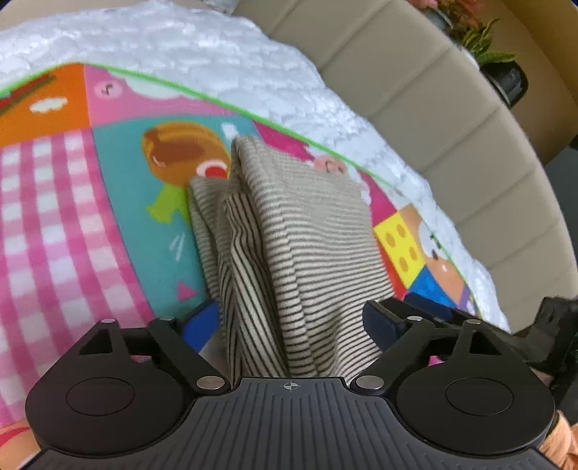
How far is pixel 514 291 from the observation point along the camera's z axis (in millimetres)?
635

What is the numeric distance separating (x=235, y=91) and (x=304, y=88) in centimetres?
21.8

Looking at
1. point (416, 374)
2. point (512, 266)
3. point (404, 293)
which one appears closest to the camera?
point (416, 374)

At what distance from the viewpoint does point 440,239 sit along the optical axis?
0.534 meters

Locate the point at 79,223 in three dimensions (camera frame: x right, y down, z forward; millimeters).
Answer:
(-143, -11, 143)

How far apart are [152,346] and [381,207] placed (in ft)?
1.215

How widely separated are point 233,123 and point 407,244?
11.81 inches

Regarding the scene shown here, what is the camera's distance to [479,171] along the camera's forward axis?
0.551 m

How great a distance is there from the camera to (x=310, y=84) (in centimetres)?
53.1

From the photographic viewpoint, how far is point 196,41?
359 millimetres

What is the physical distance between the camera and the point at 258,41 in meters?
0.515

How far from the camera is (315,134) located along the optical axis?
1.330 ft

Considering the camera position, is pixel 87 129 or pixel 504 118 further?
pixel 504 118

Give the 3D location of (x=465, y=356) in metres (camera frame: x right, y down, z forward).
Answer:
(0.052, 0.035, 0.063)

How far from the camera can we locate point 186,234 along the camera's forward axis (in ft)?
0.633

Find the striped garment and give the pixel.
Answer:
[307,238]

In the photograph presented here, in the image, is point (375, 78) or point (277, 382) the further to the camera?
point (375, 78)

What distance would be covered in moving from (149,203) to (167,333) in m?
0.133
